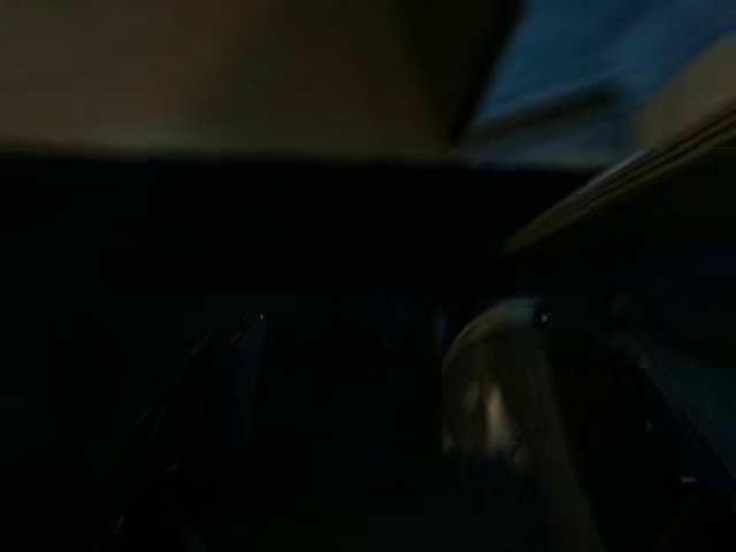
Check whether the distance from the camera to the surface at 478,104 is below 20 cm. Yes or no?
No.
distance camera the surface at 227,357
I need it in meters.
0.089 m.
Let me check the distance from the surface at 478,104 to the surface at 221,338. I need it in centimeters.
51.1 cm.
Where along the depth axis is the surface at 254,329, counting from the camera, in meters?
0.114 m.
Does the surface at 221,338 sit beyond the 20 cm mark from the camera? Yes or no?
No.
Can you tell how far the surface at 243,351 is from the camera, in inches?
3.8 in.
